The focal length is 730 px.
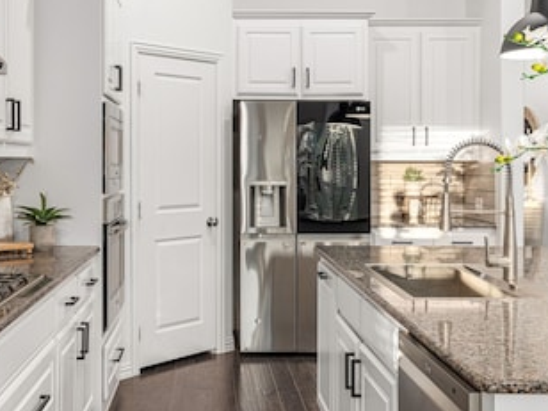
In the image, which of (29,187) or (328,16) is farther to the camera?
(328,16)

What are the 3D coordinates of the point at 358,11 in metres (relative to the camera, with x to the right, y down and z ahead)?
(0.64, -1.48, 5.55)

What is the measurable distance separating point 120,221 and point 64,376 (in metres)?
1.34

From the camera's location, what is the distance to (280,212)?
5.07m

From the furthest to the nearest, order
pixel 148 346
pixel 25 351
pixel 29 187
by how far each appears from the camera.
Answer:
pixel 148 346, pixel 29 187, pixel 25 351

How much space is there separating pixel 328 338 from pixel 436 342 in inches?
67.3

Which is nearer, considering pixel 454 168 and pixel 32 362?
pixel 32 362

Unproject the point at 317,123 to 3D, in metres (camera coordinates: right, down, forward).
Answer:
(0.30, -0.56, 5.02)

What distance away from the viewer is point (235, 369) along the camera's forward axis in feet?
15.8

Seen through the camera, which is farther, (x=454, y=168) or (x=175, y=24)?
(x=454, y=168)

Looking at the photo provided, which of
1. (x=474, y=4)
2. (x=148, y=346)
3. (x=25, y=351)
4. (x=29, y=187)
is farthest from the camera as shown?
(x=474, y=4)

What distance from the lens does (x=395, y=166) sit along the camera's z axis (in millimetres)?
5750

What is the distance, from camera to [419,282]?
3.03m

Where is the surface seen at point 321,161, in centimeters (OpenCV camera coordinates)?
(32, -31, 502)

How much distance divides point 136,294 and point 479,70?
3020 mm

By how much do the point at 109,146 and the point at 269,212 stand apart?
1576mm

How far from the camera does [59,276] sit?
109 inches

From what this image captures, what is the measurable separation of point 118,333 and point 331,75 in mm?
2392

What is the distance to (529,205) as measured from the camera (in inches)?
259

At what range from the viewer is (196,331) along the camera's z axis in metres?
5.04

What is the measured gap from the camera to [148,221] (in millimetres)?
4691

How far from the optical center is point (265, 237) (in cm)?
508

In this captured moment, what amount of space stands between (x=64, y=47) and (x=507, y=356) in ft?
8.99
